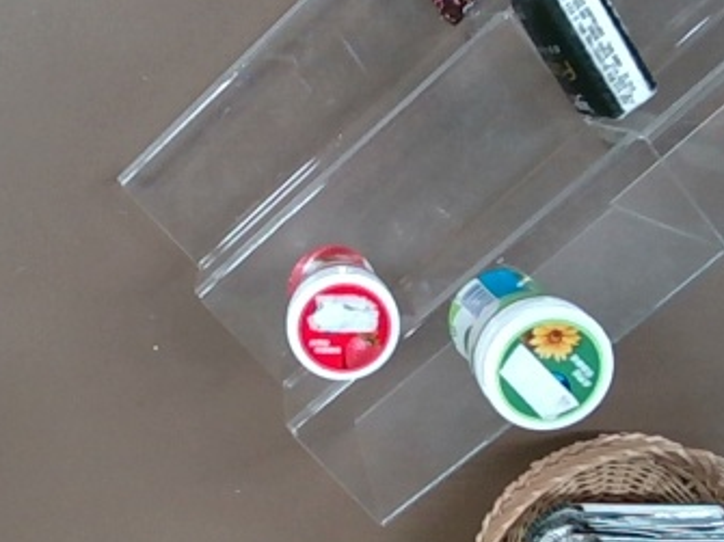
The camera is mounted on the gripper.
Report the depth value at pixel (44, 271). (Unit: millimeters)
554 mm
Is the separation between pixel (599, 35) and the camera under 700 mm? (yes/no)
yes
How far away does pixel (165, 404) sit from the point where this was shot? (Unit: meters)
0.583 m
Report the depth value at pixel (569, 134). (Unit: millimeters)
564 mm
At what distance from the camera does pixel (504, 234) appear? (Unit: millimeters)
574 mm
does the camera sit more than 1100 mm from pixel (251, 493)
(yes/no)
no
